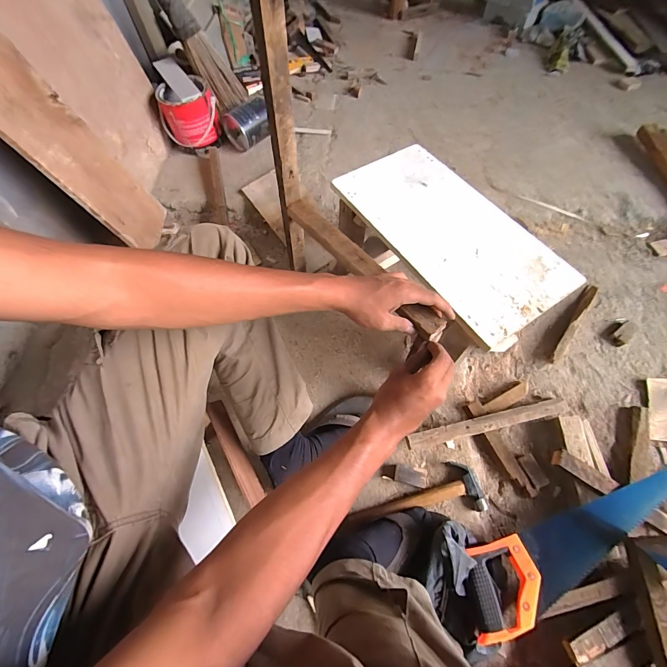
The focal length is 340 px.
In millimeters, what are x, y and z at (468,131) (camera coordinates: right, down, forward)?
(406, -608, 1017)

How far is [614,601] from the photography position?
20.64 inches

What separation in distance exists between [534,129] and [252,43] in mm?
1078

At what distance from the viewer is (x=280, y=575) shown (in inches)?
10.75

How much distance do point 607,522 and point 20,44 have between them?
54.55 inches

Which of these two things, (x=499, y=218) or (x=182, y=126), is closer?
(x=499, y=218)

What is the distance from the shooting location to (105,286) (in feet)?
0.933

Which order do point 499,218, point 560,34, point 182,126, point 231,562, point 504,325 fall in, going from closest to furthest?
point 231,562
point 504,325
point 499,218
point 182,126
point 560,34

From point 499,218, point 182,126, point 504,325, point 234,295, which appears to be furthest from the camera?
point 182,126

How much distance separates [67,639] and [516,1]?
2011mm

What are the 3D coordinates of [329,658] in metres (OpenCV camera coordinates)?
(-0.003, 0.240, 0.250)

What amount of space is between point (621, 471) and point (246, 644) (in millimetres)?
722

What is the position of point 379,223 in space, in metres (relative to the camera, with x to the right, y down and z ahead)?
(0.082, -0.194, 0.598)

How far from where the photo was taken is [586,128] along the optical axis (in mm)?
1057

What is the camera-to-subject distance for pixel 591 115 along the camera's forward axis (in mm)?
1078

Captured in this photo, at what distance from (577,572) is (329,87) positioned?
4.887 ft

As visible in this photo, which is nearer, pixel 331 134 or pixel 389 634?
pixel 389 634

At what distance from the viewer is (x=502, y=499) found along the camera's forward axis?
0.644 meters

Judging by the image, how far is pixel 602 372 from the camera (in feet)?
2.416

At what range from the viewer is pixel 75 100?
767 millimetres

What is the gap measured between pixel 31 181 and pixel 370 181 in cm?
68.6

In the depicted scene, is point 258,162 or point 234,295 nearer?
point 234,295

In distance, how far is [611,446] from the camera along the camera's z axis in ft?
2.191
